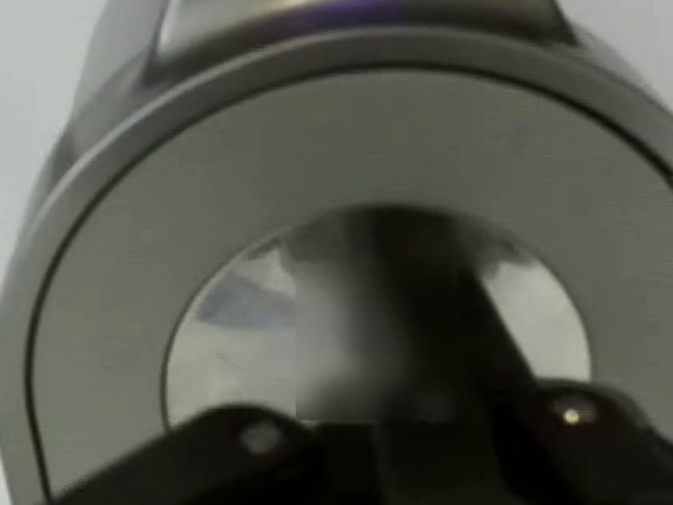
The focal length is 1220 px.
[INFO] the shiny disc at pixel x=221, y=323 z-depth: 18 centimeters
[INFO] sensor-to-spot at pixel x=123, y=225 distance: 17 centimeters
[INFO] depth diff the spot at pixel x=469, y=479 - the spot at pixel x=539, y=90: -5 centimeters
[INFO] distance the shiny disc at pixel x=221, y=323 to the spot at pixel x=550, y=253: 5 centimeters
